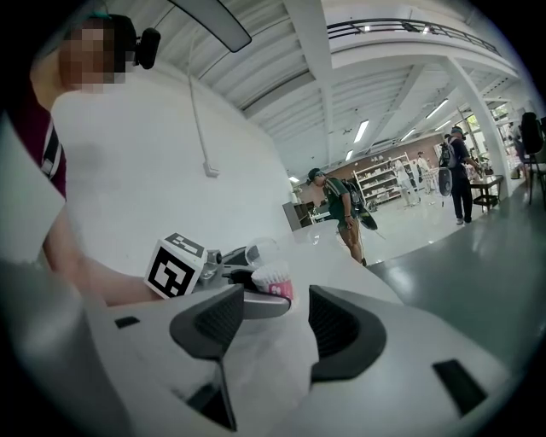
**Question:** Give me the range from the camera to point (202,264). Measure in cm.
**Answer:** Approx. 14 centimetres.

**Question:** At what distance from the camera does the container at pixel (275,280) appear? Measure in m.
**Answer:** Approx. 0.17 metres.

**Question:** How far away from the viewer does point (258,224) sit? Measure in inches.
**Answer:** Approx. 40 inches.

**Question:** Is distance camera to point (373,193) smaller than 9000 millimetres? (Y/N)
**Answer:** Y.

